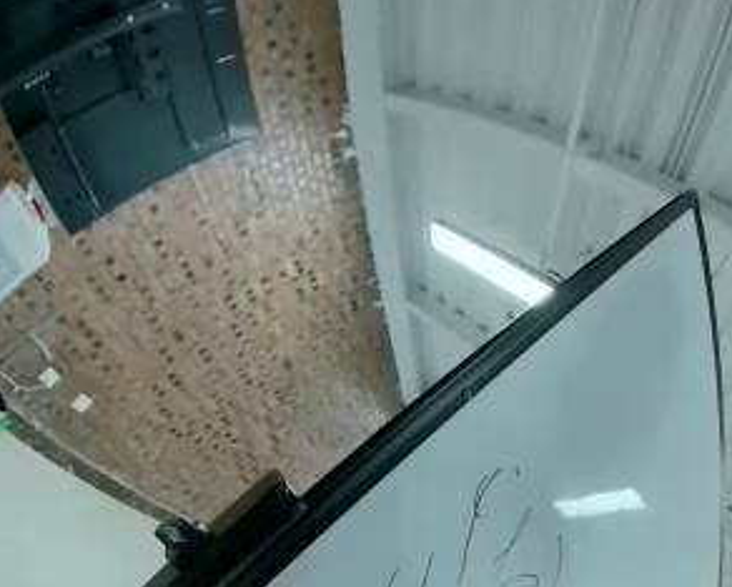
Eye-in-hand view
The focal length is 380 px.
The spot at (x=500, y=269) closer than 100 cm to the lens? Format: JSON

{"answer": false}

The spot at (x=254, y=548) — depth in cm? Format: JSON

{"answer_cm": 16}

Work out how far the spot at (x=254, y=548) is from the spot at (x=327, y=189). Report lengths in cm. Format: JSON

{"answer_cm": 247}

